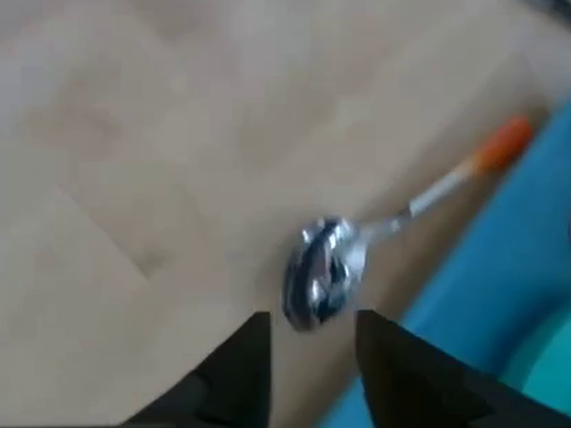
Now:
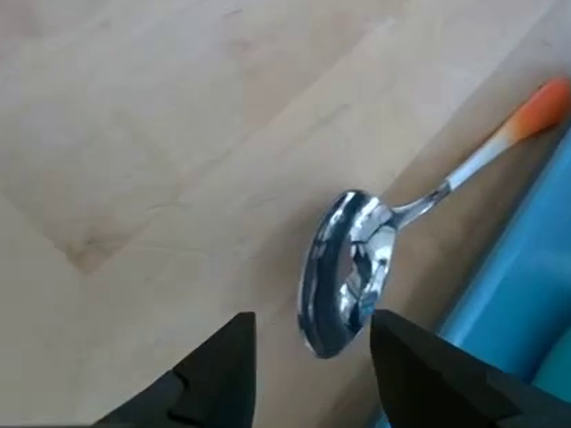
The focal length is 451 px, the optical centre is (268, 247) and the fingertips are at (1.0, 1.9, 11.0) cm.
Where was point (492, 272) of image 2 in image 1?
[447, 274]
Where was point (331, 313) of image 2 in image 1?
[305, 302]
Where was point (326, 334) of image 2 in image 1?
[301, 316]
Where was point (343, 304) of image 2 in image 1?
[314, 295]
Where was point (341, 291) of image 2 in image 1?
[313, 287]
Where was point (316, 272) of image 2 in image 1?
[294, 274]
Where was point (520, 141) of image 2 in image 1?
[484, 172]
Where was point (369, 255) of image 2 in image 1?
[341, 262]
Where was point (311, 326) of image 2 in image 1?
[290, 310]
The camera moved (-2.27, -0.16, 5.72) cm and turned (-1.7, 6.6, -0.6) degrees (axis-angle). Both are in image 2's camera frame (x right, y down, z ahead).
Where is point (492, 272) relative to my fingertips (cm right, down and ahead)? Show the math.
In image 1: (447, 274)
Lens distortion: small
With the camera's turn undone = (447, 274) rotated by (1.7, -6.6, 0.6) degrees = (389, 261)
Disparity in x = 389 - 492 = -103 px
Pixels from centre = 389 - 268 = 121 px
Depth = (focal length · move right - pixels from centre · move ahead) / disparity = (451 · (-2.27) - 121 · 5.72) / (-103) = (-1023.77 - 692.12) / (-103) = -1715.89 / (-103) = 16.7 cm
Right of the camera = (x - centre x) · depth / focal length = (492 - 268) · 16.7 / 451 = 8.3 cm
Down from the camera = (y - centre y) · depth / focal length = (272 - 247) · 16.7 / 451 = 0.9 cm
Offset = (right, down, depth) - fingertips = (8.3, 0.9, 16.7) - (1.0, 1.9, 11.0) = (7.3, -1.0, 5.7) cm
Between the fingers? no
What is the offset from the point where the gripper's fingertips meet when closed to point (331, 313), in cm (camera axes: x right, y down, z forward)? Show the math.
In image 1: (305, 302)
Lens distortion: small
With the camera's turn undone = (305, 302) rotated by (1.7, -6.6, 0.6) degrees = (252, 288)
Disparity in x = 252 - 331 = -79 px
Pixels from centre = 252 - 268 = -16 px
Depth = (focal length · move right - pixels from centre · move ahead) / disparity = (451 · (-2.27) - (-16) · 5.72) / (-79) = (-1023.77 - (-91.52)) / (-79) = -932.25 / (-79) = 11.8 cm
Right of the camera = (x - centre x) · depth / focal length = (331 - 268) · 11.8 / 451 = 1.6 cm
Down from the camera = (y - centre y) · depth / focal length = (313 - 247) · 11.8 / 451 = 1.7 cm
Offset = (right, down, depth) - fingertips = (1.6, 1.7, 11.8) - (1.0, 1.9, 11.0) = (0.6, -0.2, 0.8) cm
Between the fingers? maybe
